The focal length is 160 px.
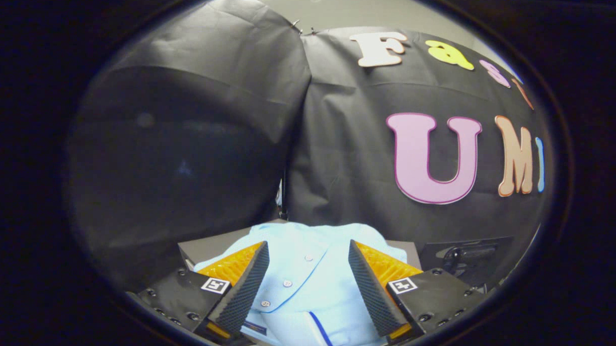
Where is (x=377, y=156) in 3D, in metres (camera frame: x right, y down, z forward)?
(0.198, -0.058, 0.444)

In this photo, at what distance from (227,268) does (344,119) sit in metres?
0.51

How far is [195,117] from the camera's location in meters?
0.24

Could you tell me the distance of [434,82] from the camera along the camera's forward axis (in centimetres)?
32.5

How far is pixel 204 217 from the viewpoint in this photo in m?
0.28

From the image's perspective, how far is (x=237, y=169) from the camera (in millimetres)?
335

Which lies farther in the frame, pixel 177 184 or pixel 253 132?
pixel 253 132

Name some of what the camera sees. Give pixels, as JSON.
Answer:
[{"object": "grey worktop", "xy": [210, 247]}, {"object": "pale blue button-up shirt", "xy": [310, 274]}]

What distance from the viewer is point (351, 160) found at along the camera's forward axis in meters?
0.48

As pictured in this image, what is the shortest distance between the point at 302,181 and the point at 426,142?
0.40m

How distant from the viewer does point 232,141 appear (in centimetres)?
31.2

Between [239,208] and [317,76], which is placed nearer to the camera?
[239,208]

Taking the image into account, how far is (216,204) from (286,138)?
0.893 ft

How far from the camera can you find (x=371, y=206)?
17.67 inches

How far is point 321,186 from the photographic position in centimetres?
49.4

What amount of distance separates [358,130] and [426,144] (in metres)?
0.21

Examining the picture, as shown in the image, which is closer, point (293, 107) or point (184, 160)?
point (184, 160)

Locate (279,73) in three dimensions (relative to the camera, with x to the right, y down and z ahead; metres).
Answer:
(-0.085, -0.323, 0.382)
